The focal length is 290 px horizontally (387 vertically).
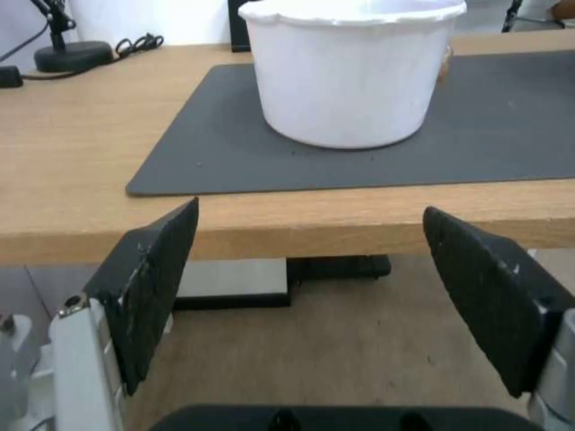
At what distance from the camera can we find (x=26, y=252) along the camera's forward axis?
0.256 m

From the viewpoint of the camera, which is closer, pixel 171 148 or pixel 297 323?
pixel 171 148

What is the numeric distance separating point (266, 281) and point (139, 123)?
2.879 feet

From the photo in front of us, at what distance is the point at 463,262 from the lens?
0.101 m

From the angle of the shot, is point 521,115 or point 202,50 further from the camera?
point 202,50

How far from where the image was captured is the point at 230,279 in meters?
1.211

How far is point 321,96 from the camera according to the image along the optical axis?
27.8 centimetres

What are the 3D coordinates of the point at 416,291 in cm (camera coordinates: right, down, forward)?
(55.8, 23.6, 124.4)

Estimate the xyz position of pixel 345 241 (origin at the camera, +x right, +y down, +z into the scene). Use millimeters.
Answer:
(50, 15, 250)

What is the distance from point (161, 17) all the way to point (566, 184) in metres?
0.845

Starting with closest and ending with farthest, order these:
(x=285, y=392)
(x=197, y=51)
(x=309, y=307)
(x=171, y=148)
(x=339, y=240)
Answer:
(x=339, y=240) → (x=171, y=148) → (x=197, y=51) → (x=285, y=392) → (x=309, y=307)

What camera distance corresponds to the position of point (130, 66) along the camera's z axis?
0.622m

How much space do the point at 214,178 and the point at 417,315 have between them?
1101mm

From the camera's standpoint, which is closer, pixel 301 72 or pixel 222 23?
pixel 301 72

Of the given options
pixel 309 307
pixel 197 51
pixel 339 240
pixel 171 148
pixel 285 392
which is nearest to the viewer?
pixel 339 240

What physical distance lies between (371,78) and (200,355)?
1020 mm

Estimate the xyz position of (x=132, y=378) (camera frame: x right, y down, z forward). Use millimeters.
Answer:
(-43, 33, 80)

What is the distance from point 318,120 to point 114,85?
1.407ft

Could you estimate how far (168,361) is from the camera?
1.065 metres

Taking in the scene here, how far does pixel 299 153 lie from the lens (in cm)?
31.1

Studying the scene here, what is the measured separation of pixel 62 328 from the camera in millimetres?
69

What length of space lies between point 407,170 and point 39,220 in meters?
0.341

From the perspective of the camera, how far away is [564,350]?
7.0 centimetres
